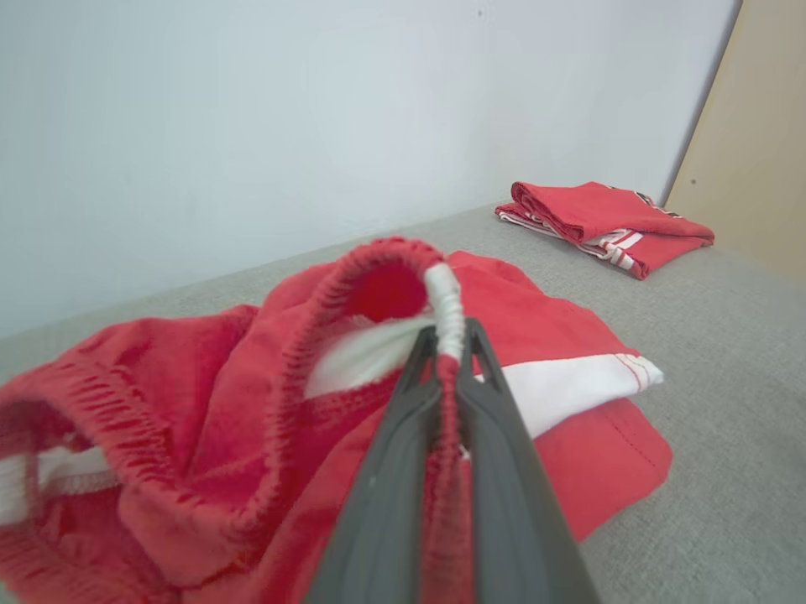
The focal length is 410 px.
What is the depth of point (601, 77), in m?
0.760
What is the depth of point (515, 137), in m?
0.693
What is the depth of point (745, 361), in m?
0.285
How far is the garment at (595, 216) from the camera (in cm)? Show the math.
Actual size ≈ 18.2 cm
Edges: (516, 182), (681, 254)
Size in pixels = sqrt((681 - 516)^2 + (254 - 182)^2) = 180 px
Depth = focal length * actual size / size in pixels = 410 * 18.2 / 180 = 41.5 cm
